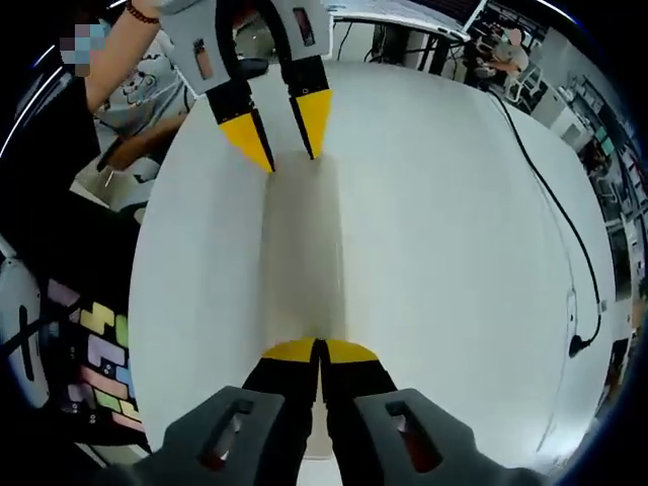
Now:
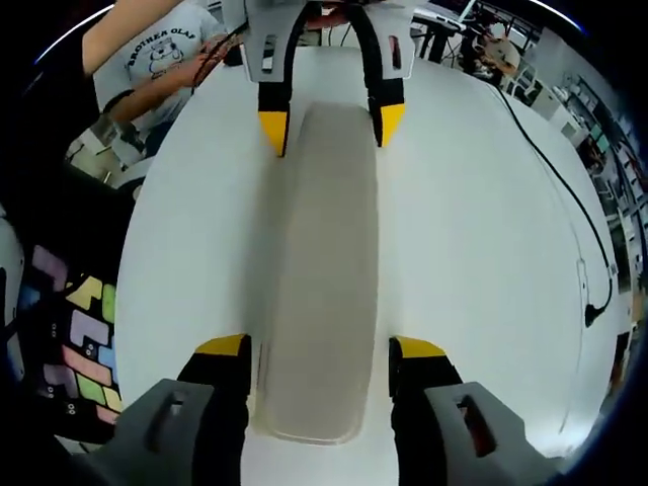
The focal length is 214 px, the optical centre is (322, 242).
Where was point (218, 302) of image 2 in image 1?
[216, 331]
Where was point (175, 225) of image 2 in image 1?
[175, 262]
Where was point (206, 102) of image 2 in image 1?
[197, 125]
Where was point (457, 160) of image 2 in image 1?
[440, 191]
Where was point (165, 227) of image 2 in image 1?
[167, 263]
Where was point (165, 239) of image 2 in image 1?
[168, 275]
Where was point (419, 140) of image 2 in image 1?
[402, 171]
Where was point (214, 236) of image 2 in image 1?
[209, 276]
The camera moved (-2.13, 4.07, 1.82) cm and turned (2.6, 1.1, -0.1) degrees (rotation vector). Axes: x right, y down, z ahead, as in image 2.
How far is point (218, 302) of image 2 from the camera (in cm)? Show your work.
Match in image 1: (216, 331)
Lens distortion: too large to triangulate
Depth by eye ≈ 12.6 cm
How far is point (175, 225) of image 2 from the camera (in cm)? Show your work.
Match in image 1: (175, 262)
Lens distortion: too large to triangulate
Depth by eye ≈ 14.6 cm
